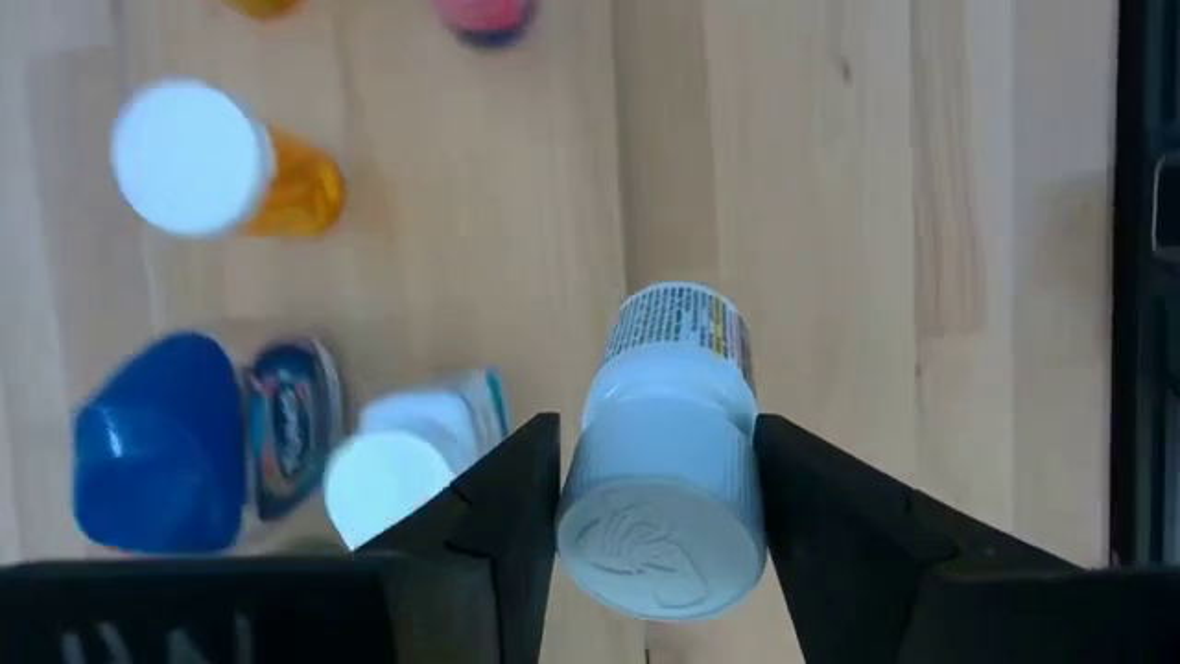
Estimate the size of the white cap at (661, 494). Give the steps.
Physical size ~ 3.4 cm
Edges: (661, 399), (661, 618)
Size in the image = 618 - 399 = 219 px
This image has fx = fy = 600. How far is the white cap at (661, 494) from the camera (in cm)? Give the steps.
Distance from the camera = focal length * physical size / size in the image = 600 * 3.4 / 219 = 9.3 cm
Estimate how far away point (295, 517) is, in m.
0.256
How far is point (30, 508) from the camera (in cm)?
30.3
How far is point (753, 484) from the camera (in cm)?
8.9
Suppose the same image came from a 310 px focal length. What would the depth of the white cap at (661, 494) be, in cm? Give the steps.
Distance from the camera = focal length * physical size / size in the image = 310 * 3.4 / 219 = 4.8 cm
